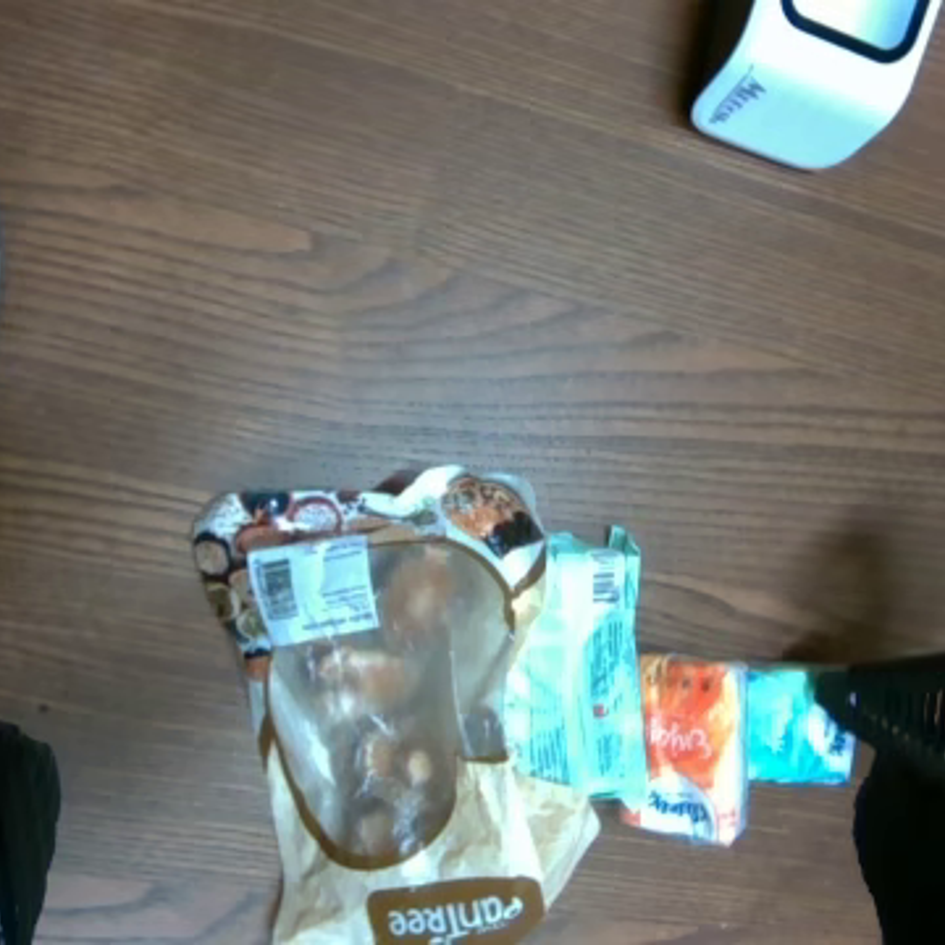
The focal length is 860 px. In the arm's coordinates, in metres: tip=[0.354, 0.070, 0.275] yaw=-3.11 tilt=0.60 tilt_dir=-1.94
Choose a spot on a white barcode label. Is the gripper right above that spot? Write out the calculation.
White barcode label: at (308, 578)
Spot straight below the gripper: (279, 615)
Error right in the image: about 0.010 m
Error up in the image: about 0.015 m
Image right, in the arm's axes = (cos(yaw), sin(yaw)) = (cos(-3.11), sin(-3.11)) = (-1.000, -0.032)
Image up, in the arm's axes = (-sin(yaw), cos(yaw)) = (0.032, -1.000)
Move = error right * image right + error up * image up = 0.010 * (-1.000, -0.032) + 0.015 * (0.032, -1.000) = (-0.010, -0.015) m
Goal = tip + move = (0.354, 0.070) + (-0.010, -0.015) = (0.344, 0.055) m
Distance to move = sqrt((-0.010)^2 + (-0.015)^2) = 0.018 m
Lined up (within 0.02 m)? 0.018 < 0.02, so yes
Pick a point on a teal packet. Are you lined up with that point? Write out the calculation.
Teal packet: at (570, 686)
Spot straight below the gripper: (279, 615)
Error right in the image: about 0.127 m
Error up in the image: about -0.033 m
Image right, in the arm's axes = (cos(yaw), sin(yaw)) = (cos(-3.11), sin(-3.11)) = (-1.000, -0.032)
Image up, in the arm's axes = (-sin(yaw), cos(yaw)) = (0.032, -1.000)
Move = error right * image right + error up * image up = 0.127 * (-1.000, -0.032) + (-0.033) * (0.032, -1.000) = (-0.128, 0.029) m
Goal = tip + move = (0.354, 0.070) + (-0.128, 0.029) = (0.226, 0.099) m
Distance to move = sqrt((-0.128)^2 + 0.029^2) = 0.131 m
Lined up (within 0.02 m)? 0.131 >= 0.02, so no
